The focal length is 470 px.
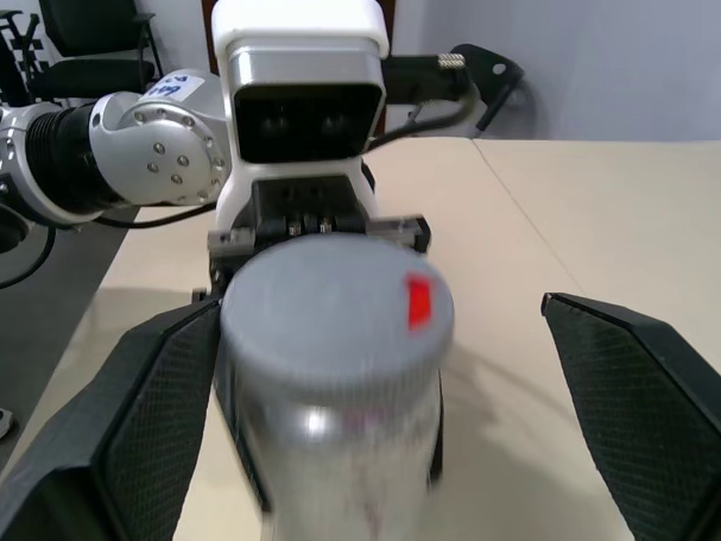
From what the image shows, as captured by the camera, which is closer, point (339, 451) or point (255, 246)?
point (339, 451)

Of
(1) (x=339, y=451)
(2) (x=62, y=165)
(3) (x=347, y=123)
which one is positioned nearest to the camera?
(1) (x=339, y=451)

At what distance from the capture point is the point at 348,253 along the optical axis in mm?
109

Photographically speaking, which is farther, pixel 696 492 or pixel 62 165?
pixel 62 165

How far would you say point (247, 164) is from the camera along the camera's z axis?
0.15m

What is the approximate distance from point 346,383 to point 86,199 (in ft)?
0.73

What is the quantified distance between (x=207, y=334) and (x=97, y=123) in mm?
179

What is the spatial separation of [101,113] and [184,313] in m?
0.17

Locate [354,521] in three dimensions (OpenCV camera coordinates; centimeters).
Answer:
(-0.1, 5.4, 9.9)

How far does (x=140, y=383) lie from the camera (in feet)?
0.21

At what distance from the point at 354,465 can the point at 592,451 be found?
4.4cm

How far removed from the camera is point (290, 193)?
15.0 cm

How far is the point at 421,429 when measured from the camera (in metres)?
0.09

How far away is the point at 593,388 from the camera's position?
0.09 m

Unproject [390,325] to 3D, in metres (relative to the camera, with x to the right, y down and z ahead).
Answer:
(0.006, 0.010, 0.088)

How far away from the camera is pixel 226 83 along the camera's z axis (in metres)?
0.12

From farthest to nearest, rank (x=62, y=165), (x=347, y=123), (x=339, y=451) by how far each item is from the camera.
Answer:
(x=62, y=165), (x=347, y=123), (x=339, y=451)

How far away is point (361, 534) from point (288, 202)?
94mm

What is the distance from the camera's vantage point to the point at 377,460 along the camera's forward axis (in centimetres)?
8.9

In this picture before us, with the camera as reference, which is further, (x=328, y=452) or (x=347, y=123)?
(x=347, y=123)

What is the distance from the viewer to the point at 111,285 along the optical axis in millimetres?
357

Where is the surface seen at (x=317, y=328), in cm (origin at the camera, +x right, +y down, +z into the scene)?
(-0.8, 1.1, 8.7)

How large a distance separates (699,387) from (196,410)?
76 millimetres
